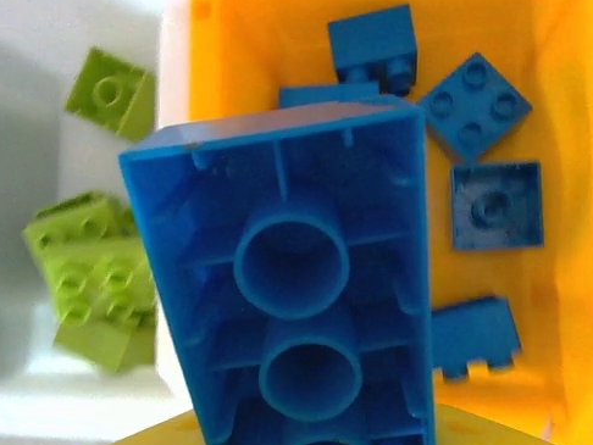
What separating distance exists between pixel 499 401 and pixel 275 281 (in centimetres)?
11.9

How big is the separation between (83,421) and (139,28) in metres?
0.162

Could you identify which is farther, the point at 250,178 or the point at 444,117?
the point at 444,117

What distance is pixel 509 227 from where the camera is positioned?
17.3cm

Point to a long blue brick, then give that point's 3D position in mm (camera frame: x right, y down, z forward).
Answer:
(299,333), at (0, 15, 65)

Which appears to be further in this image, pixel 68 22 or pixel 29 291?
pixel 29 291

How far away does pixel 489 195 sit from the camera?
0.570 feet

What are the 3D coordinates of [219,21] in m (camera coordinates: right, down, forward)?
(-0.023, -0.060, 0.147)

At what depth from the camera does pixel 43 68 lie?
0.789 ft

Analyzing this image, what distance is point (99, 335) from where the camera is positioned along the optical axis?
0.197 meters

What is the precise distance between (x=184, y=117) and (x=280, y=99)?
0.049 meters

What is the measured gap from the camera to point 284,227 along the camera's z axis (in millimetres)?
71

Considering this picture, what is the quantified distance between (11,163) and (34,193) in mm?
17

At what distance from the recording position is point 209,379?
0.068 m

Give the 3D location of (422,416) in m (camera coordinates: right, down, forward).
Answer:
(0.018, 0.028, 0.067)

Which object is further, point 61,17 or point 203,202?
point 61,17

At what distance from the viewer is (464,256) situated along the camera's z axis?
0.192m

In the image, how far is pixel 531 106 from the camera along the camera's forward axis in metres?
0.173
